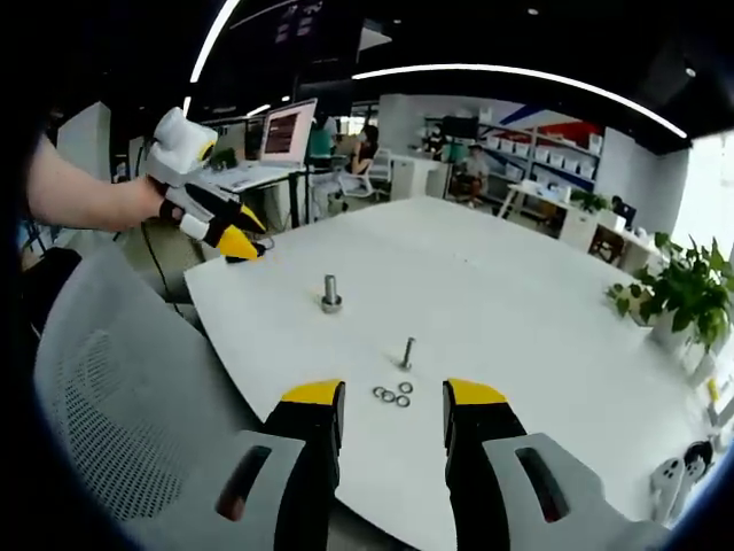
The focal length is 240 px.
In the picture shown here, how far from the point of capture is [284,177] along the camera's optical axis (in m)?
0.664

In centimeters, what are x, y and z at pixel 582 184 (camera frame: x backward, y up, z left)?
(-330.8, 176.9, -386.5)

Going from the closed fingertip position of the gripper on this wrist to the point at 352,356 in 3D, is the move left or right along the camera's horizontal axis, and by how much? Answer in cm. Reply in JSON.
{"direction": "left", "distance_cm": 5.6}

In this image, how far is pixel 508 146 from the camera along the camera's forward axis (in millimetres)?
4101

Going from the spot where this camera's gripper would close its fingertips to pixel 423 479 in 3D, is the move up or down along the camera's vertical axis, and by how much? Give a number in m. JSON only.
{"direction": "down", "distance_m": 0.158}

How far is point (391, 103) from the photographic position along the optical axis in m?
5.300

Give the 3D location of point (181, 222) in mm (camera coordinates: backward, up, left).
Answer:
(-183, 55, 210)

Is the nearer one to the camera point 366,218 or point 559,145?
point 366,218

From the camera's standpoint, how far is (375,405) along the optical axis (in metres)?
0.264

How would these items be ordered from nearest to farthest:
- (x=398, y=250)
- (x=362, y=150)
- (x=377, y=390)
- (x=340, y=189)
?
(x=377, y=390)
(x=398, y=250)
(x=362, y=150)
(x=340, y=189)

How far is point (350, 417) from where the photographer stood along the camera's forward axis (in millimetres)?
247

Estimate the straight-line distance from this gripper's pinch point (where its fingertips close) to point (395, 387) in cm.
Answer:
18.6

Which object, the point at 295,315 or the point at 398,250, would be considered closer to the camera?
the point at 295,315

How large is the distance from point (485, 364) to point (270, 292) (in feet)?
1.329

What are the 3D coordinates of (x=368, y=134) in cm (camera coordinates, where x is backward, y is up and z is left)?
(-221.0, 144.5, 15.7)

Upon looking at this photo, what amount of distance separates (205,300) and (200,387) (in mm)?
217

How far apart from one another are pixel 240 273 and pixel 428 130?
593.9 cm

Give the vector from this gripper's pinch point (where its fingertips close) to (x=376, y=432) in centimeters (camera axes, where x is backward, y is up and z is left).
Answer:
(-10.6, -12.2, 1.9)

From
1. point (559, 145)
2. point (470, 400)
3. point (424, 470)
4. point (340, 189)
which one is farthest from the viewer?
point (559, 145)

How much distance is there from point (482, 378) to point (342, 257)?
410 millimetres

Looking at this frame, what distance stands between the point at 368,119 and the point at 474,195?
385.7 cm

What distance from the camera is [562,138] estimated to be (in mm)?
3327

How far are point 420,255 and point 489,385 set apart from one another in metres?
0.389

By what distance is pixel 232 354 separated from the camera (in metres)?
0.299

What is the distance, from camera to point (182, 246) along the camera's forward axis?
2.094 metres

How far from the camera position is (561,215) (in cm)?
321.9
